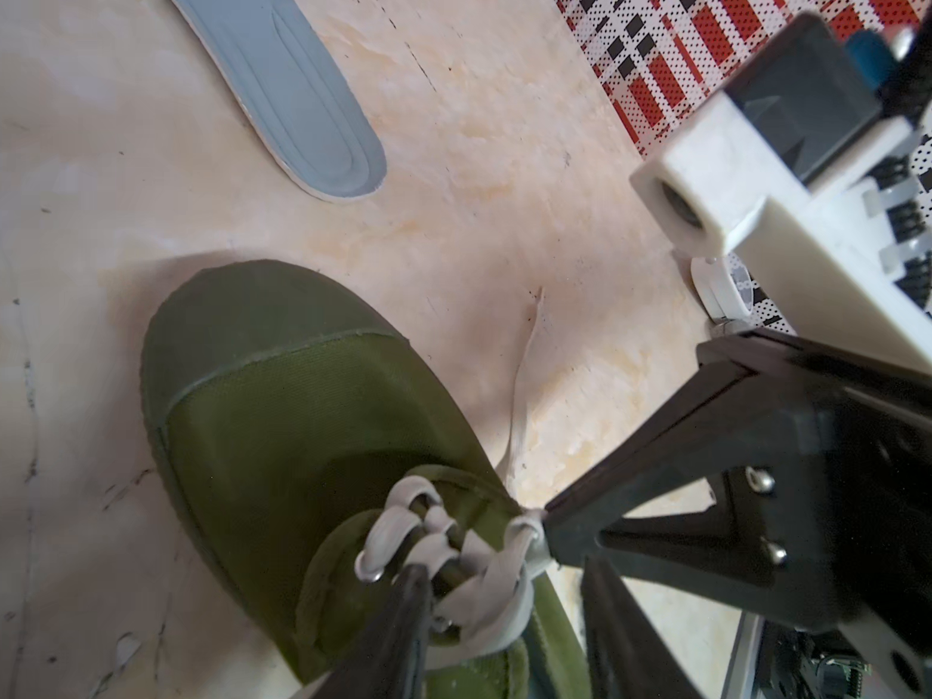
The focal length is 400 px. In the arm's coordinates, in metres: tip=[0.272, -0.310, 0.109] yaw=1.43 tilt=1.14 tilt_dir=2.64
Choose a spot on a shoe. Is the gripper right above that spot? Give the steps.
Shoe: pixel (297, 406)
Spot straight below the gripper: (465, 585)
Offset right in the picture ≈ -0.045 m
Offset up in the picture ≈ 0.050 m
Picture right, in the arm's axes = (cos(yaw), sin(yaw)) = (cos(1.43), sin(1.43)) = (0.140, 0.990)
Picture up, in the arm's axes = (-sin(yaw), cos(yaw)) = (-0.990, 0.140)
Move = offset right * picture right + offset up * picture up = -0.045 * (0.140, 0.990) + 0.050 * (-0.990, 0.140) = (-0.056, -0.038) m
Goal = tip + move = (0.272, -0.310) + (-0.056, -0.038) = (0.216, -0.348) m
Length of the move = sqrt((-0.056)^2 + (-0.038)^2) = 0.068 m
Lined up (within 0.02 m)? 0.068 >= 0.02, so no
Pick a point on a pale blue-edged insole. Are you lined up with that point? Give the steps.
Pale blue-edged insole: pixel (277, 65)
Spot straight below the gripper: (465, 585)
Offset right in the picture ≈ -0.095 m
Offset up in the picture ≈ 0.232 m
Picture right, in the arm's axes = (cos(yaw), sin(yaw)) = (cos(1.43), sin(1.43)) = (0.140, 0.990)
Picture up, in the arm's axes = (-sin(yaw), cos(yaw)) = (-0.990, 0.140)
Move = offset right * picture right + offset up * picture up = -0.095 * (0.140, 0.990) + 0.232 * (-0.990, 0.140) = (-0.243, -0.062) m
Goal = tip + move = (0.272, -0.310) + (-0.243, -0.062) = (0.029, -0.372) m
Length of the move = sqrt((-0.243)^2 + (-0.062)^2) = 0.251 m
Lined up (within 0.02 m)? 0.251 >= 0.02, so no
